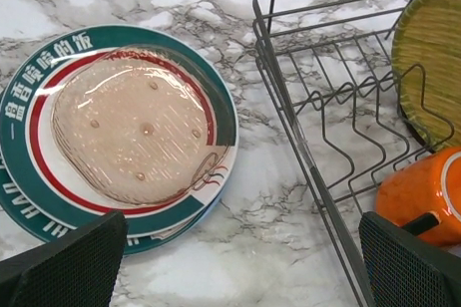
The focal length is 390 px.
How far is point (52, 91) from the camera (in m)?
0.343
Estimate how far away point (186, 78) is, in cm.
38.0
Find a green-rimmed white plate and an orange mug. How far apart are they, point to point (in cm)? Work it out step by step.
Green-rimmed white plate: at (44, 176), depth ≈ 31.9 cm
Orange mug: at (448, 198), depth ≈ 32.0 cm
Gap in the image plane ≈ 33.3 cm
Depth gap = 32.0 − 31.9 = 0.1 cm
Total distance = √(gap in the image plane² + depth gap²) = √(33.3² + 0.1²) = 33.3 cm
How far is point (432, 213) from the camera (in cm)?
32.3
